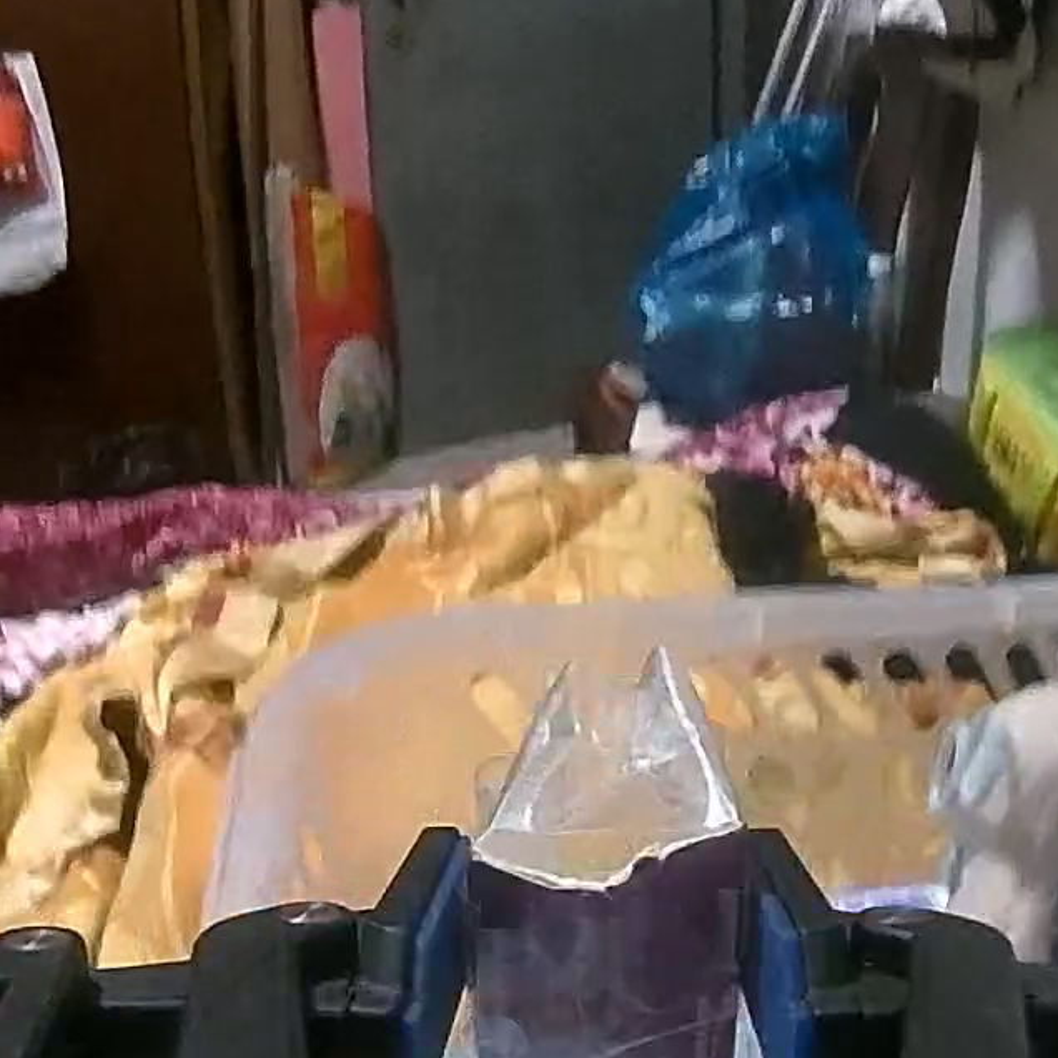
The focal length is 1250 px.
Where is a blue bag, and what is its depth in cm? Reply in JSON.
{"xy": [751, 293], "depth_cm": 145.0}
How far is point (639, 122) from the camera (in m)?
2.472
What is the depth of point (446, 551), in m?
1.148
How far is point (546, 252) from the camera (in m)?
2.531
